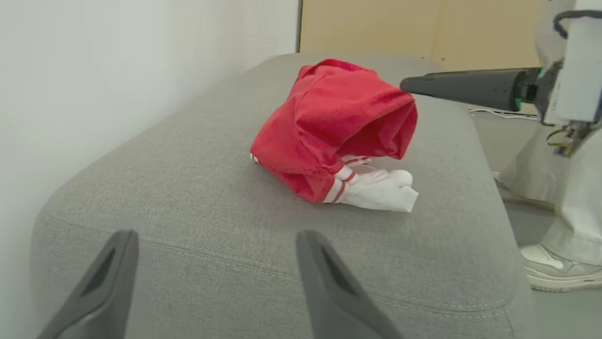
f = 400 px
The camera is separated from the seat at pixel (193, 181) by 44 centimetres.
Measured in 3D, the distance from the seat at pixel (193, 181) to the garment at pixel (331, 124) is 18 centimetres.
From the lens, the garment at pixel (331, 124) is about 36 centimetres away.
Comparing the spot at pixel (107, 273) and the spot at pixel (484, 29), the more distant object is the spot at pixel (484, 29).
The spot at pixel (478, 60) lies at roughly 190 centimetres from the camera.
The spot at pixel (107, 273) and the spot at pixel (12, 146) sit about 54 centimetres from each other.
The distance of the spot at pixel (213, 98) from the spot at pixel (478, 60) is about 152 centimetres.
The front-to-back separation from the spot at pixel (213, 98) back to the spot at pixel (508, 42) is 113 centimetres.
